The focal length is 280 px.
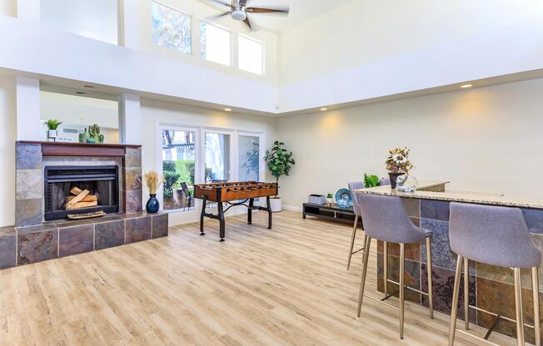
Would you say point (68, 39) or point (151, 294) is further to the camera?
point (68, 39)

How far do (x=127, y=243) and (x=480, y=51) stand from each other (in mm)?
6037

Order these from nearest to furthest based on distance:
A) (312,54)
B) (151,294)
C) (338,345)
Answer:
(338,345), (151,294), (312,54)

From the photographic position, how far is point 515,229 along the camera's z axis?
165cm

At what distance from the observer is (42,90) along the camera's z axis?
4547 mm

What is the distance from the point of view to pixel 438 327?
226 cm

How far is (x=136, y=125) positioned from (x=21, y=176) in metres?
1.84

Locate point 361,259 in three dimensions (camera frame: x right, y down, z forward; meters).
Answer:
(1.19, 1.15, 3.76)

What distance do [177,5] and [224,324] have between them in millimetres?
5575

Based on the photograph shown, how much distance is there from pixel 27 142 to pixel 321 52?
18.1ft

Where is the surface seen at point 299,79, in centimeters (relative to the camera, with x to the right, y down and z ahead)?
(66, -222, 670)

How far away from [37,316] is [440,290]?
3.48 metres

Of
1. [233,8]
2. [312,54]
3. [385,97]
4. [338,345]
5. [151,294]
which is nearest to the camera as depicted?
[338,345]

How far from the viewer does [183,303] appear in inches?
104

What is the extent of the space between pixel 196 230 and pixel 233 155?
7.29ft

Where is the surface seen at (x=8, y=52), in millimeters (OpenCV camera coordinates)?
(-3370, -1544, 3623)

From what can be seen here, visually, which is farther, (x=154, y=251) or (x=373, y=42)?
(x=373, y=42)

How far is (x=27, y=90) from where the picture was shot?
4.05 m

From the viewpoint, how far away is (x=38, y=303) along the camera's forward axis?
2617 mm

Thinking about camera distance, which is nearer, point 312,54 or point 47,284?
point 47,284

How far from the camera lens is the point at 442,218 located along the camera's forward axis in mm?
2434

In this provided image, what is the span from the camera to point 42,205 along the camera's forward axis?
4.20 meters

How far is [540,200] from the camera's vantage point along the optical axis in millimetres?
2037
